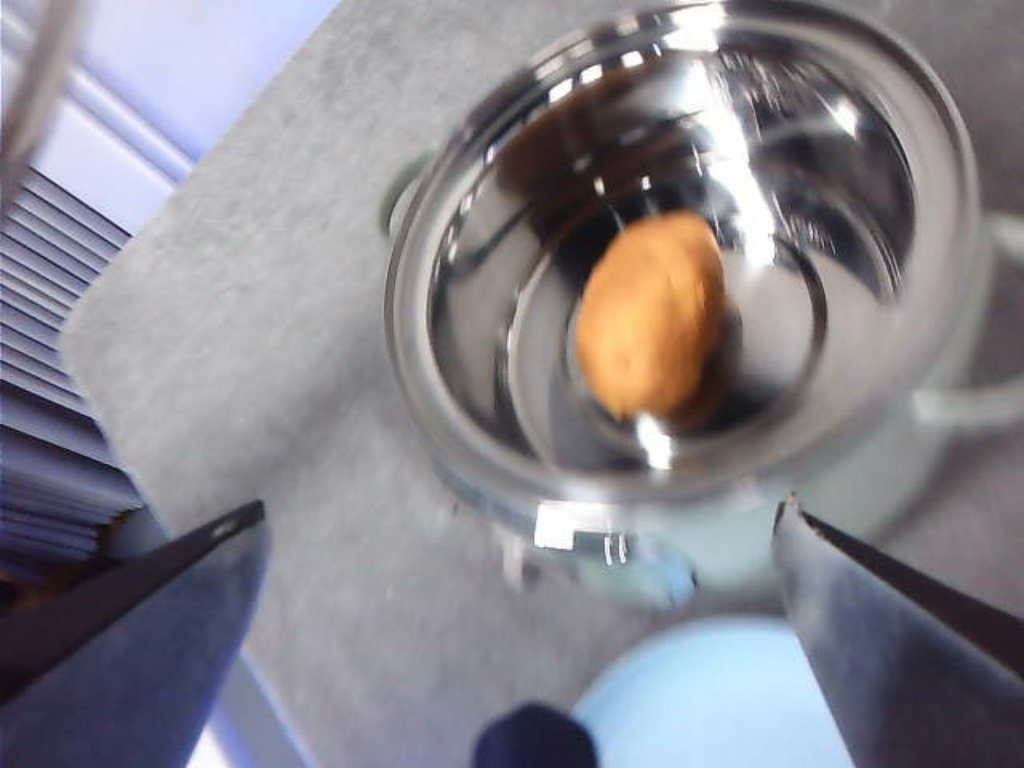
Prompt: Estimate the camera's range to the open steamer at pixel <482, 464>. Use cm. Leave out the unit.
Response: 27

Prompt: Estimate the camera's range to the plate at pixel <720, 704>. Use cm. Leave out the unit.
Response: 32

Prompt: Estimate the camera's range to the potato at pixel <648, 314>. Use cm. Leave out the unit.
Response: 30

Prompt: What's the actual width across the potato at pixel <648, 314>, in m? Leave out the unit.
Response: 0.06

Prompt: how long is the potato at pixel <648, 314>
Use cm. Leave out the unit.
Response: 10

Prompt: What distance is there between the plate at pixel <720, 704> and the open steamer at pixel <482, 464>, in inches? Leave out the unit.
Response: 6

